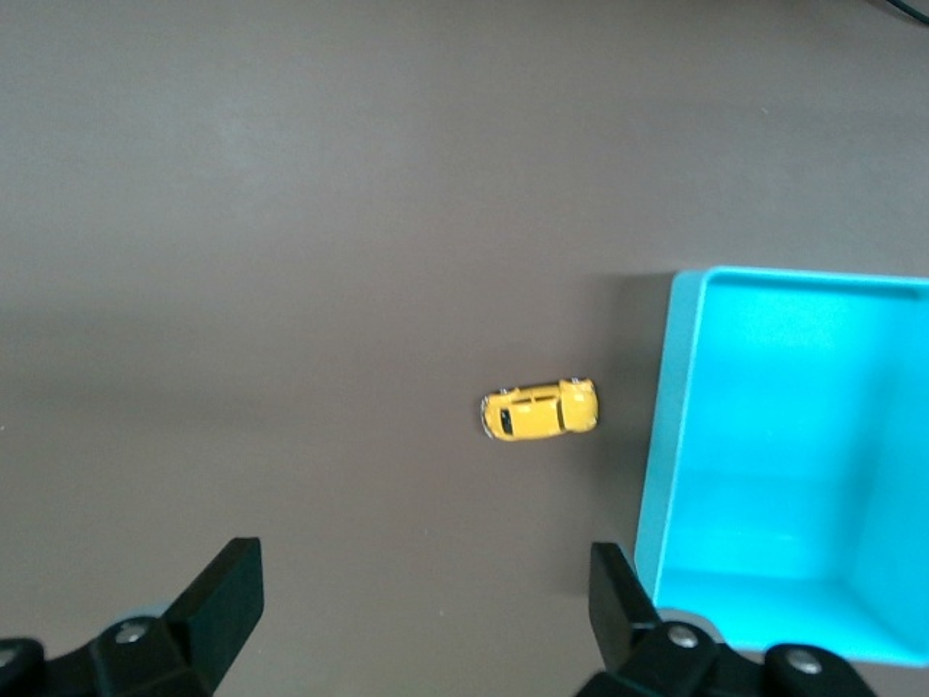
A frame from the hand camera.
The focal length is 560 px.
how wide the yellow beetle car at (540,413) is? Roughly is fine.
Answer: Around 5 cm.
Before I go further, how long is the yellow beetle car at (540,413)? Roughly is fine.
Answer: Around 11 cm.
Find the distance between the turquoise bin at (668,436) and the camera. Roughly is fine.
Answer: Around 47 cm.
